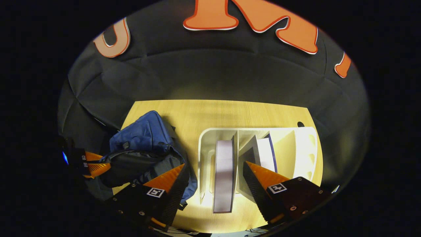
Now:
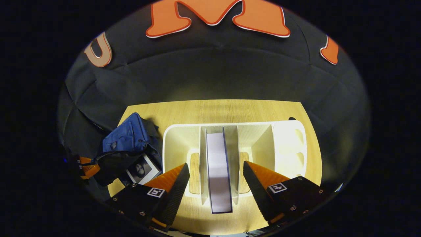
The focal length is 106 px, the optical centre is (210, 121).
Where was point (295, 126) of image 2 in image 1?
[309, 132]
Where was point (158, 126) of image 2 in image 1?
[174, 126]
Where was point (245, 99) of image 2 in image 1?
[260, 102]
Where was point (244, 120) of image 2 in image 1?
[261, 124]
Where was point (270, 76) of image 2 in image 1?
[288, 85]
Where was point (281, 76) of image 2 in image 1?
[297, 85]
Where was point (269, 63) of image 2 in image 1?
[291, 73]
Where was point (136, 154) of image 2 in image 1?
[159, 156]
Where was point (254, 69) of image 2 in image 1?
[277, 77]
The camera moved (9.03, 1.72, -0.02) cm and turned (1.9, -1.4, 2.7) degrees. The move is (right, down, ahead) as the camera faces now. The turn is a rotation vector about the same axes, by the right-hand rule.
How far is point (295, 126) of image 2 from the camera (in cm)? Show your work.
Match in image 1: (309, 132)
Lens distortion: too large to triangulate
Depth by eye ≈ 20.4 cm
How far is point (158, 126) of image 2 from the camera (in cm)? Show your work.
Match in image 1: (174, 126)
Lens distortion: too large to triangulate
Depth by eye ≈ 45.2 cm
